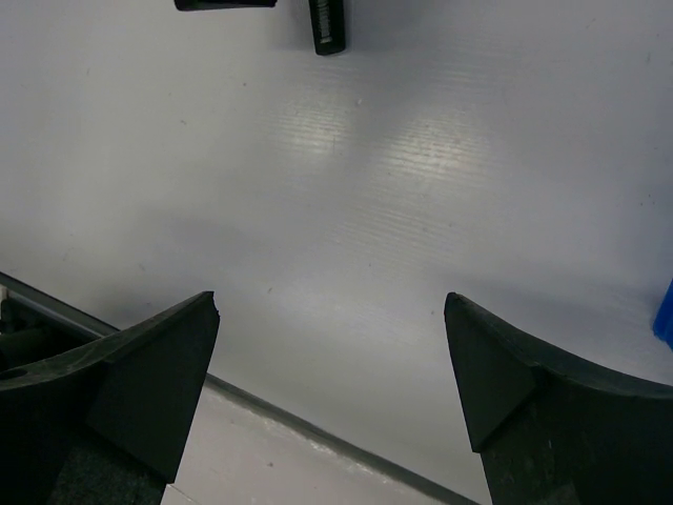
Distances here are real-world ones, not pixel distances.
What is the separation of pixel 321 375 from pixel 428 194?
18.0 cm

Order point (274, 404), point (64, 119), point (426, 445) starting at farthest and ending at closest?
point (64, 119)
point (274, 404)
point (426, 445)

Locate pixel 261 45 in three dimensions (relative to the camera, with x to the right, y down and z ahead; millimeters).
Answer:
(-70, -169, 340)

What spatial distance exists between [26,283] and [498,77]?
60.0cm

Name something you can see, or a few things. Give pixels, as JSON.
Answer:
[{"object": "blue tray", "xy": [665, 317]}]

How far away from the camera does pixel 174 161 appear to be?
1.301 feet

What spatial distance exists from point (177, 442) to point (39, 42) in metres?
0.532

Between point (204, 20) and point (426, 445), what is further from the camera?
point (204, 20)

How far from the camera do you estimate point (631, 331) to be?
0.257 meters

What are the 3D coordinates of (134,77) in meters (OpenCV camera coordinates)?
(-0.209, -0.170, 0.403)

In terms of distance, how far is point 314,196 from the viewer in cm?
33.8

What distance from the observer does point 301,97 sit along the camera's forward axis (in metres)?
0.331

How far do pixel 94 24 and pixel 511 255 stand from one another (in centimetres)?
45.8

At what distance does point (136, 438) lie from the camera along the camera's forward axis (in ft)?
0.304

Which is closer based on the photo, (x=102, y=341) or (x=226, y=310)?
(x=102, y=341)

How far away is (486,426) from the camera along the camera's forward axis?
0.105 m

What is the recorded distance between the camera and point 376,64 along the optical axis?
0.989 ft

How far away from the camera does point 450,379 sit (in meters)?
0.311
